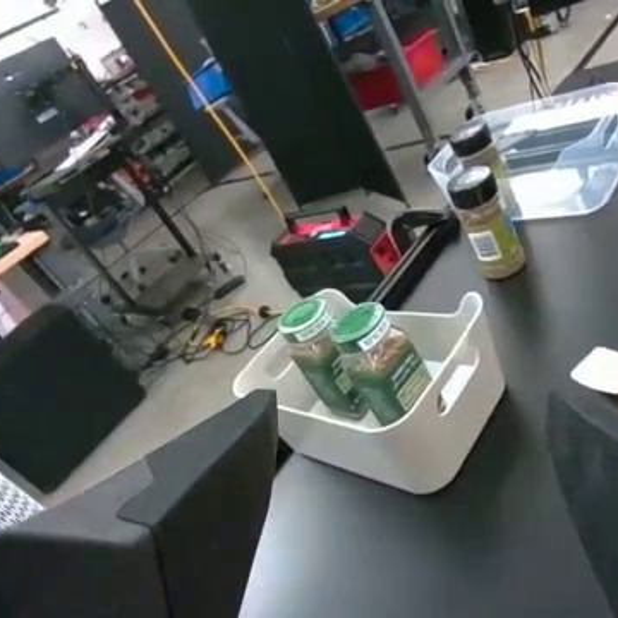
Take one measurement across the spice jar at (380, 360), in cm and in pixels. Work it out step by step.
Actual size: about 5.1 cm
Edge pixels: (352, 379), (410, 342)
Apparent size = sqrt((410 - 352)^2 + (379 - 342)^2) = 69 px
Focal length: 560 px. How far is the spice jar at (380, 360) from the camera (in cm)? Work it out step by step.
Distance from the camera = focal length * actual size / apparent size = 560 * 5.1 / 69 = 41.4 cm
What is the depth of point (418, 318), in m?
0.472
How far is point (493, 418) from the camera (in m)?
0.421
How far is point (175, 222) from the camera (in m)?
3.729
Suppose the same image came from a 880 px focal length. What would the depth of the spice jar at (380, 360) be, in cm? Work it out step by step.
Distance from the camera = focal length * actual size / apparent size = 880 * 5.1 / 69 = 65.0 cm
